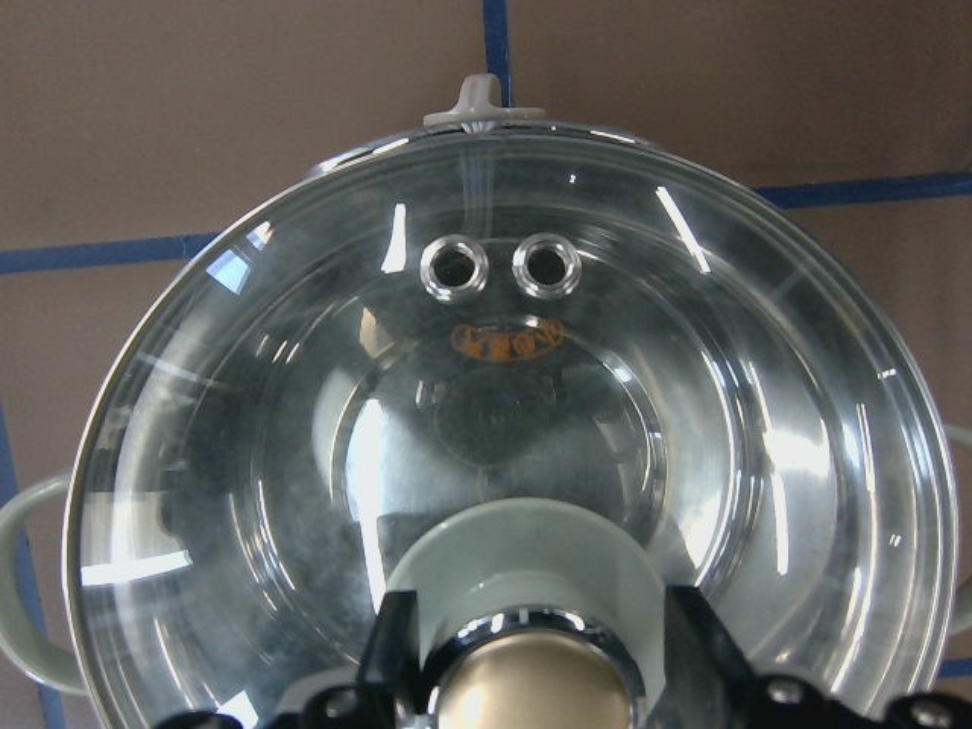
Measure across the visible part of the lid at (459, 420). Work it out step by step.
Actual size ≈ 21.7 cm
Edge pixels: (88, 430), (933, 409)
Size in the image = √((933 − 88)² + (430 − 409)²) = 845 px
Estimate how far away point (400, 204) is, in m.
0.195
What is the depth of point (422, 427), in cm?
26.3
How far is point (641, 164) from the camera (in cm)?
18.5
